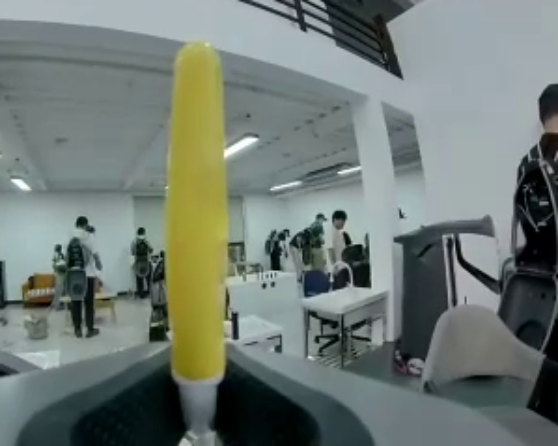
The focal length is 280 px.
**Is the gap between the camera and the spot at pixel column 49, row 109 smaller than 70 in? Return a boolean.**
false

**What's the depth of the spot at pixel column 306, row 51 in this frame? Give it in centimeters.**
It's roughly 217.8 cm from the lens.

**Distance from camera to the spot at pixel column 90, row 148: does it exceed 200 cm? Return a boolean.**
true

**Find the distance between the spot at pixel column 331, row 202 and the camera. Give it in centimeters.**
Somewhere near 625.1 cm.

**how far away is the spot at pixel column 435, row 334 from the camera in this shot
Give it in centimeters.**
It's about 101.7 cm away.

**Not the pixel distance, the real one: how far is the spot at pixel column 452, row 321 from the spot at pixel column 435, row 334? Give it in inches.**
3.6 in

